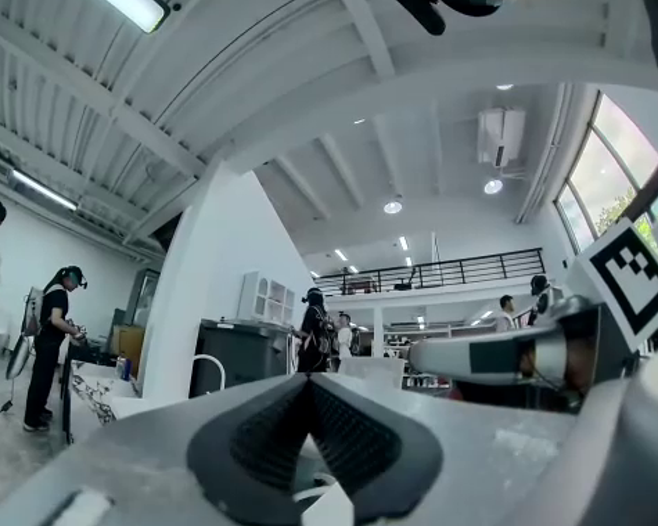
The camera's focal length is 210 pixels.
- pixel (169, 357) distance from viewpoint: 0.98 metres
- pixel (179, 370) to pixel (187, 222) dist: 1.10 metres
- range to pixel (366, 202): 7.43 metres
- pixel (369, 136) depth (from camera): 4.97 metres
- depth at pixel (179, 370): 1.01 metres
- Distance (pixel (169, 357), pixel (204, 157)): 1.96 metres
